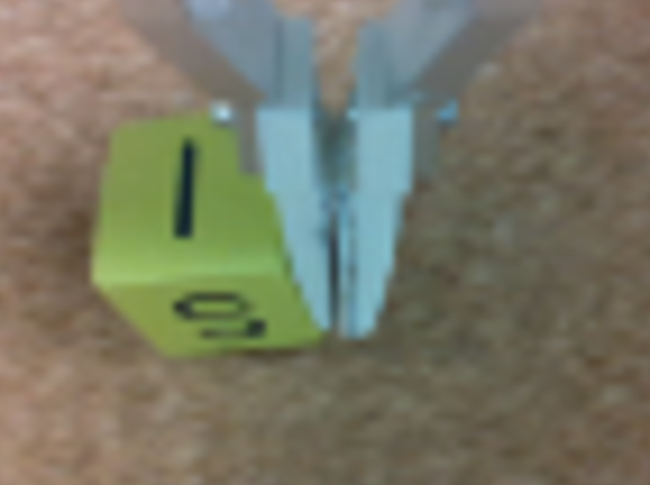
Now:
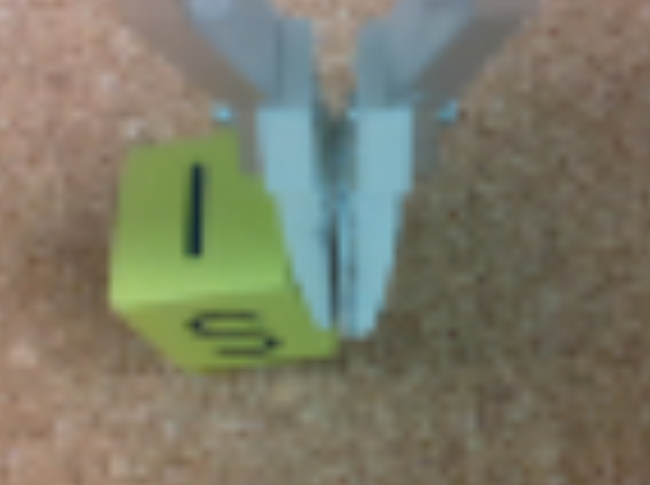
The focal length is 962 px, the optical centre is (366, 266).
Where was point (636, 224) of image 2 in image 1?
hidden
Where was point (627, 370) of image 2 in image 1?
[272, 369]
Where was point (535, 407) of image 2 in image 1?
[175, 407]
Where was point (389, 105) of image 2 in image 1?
moved
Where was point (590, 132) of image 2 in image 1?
hidden
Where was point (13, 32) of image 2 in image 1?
out of view
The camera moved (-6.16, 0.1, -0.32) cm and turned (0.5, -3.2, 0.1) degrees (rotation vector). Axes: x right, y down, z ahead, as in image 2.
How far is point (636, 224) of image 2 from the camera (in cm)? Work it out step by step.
Match in image 1: hidden, so can't triangulate
Estimated depth ≈ 21.3 cm
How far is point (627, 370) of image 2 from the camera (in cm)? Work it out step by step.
Match in image 1: (272, 369)
Lens distortion: small
With the camera's turn undone = (272, 369) rotated by (-0.5, 3.2, -0.1) degrees = (326, 377)
Shift in x = 326 - 627 = -301 px
Pixels from centre = 326 - 366 = -40 px
Depth = (focal length * move right - pixels from centre * move ahead) / shift = (962 * (-6.16) - (-40) * (-0.32)) / (-301) = (-5925.92 - 12.8) / (-301) = -5938.72 / (-301) = 19.7 cm
